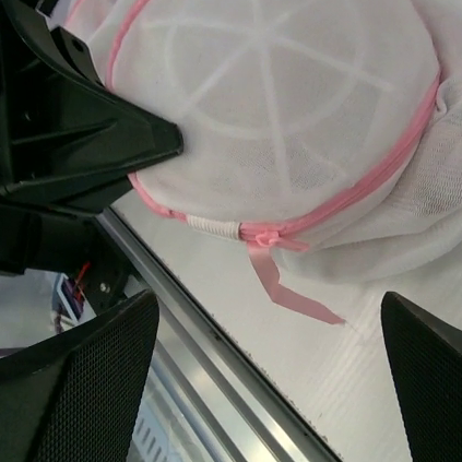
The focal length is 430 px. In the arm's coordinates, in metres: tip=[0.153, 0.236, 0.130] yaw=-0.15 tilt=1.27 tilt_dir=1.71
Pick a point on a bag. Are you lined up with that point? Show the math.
Bag: pixel (284, 110)
Going straight down, the gripper lands at: (411, 328)
Error right in the image ≈ 0.003 m
Error up in the image ≈ 0.079 m
Image right, in the arm's axes = (cos(yaw), sin(yaw)) = (cos(-0.15), sin(-0.15)) = (0.989, -0.149)
Image up, in the arm's axes = (-sin(yaw), cos(yaw)) = (0.149, 0.989)
Move = error right × image right + error up × image up = 0.003 × (0.989, -0.149) + 0.079 × (0.149, 0.989) = (0.015, 0.078) m
Goal = tip + move = (0.153, 0.236) + (0.015, 0.078) = (0.168, 0.314) m
Length of the move = √(0.015² + 0.078²) = 0.079 m
Lined up (within 0.02 m)? 0.079 ≥ 0.02, so no
